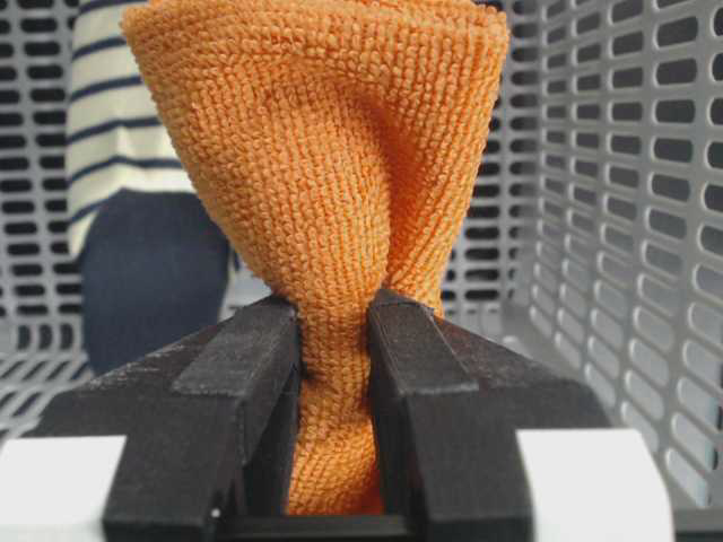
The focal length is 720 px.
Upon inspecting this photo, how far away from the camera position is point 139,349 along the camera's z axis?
1.234 ft

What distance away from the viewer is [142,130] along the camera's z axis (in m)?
0.31

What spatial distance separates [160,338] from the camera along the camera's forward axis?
0.38 m

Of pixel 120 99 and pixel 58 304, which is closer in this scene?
pixel 120 99

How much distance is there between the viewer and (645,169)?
30.3cm

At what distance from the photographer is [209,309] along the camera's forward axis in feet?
1.25

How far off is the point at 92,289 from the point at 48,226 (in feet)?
0.29

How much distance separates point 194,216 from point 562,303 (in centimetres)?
20.3

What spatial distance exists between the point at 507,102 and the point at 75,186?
0.25 m

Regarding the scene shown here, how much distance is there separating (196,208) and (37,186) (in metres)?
0.12

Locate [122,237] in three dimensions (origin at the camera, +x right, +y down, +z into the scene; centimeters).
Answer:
(-11.4, -1.5, 36.1)

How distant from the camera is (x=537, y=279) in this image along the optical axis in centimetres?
42.9

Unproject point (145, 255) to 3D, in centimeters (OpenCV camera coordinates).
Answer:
(-10.4, -0.6, 36.7)

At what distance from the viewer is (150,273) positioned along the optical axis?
370 mm

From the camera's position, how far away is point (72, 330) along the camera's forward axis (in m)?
0.46

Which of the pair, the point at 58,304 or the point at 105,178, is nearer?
the point at 105,178

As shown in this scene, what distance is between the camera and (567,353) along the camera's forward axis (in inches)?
15.59

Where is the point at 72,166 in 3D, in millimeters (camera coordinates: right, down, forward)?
(-127, -46, 329)

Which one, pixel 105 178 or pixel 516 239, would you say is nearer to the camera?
pixel 105 178

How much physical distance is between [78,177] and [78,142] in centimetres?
1.6

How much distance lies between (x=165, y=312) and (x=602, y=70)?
0.25 meters
